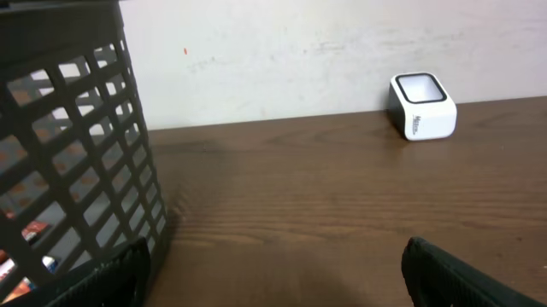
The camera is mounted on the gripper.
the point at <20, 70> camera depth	146 millimetres
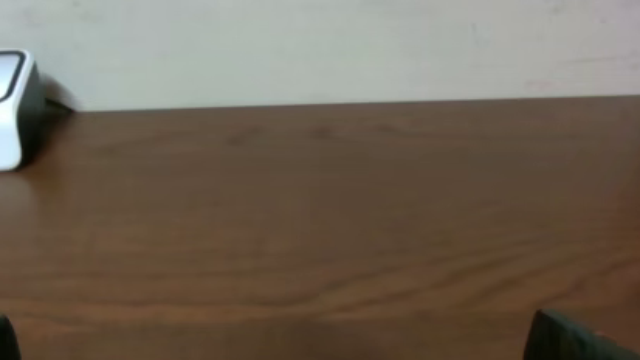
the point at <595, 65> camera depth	663 millimetres
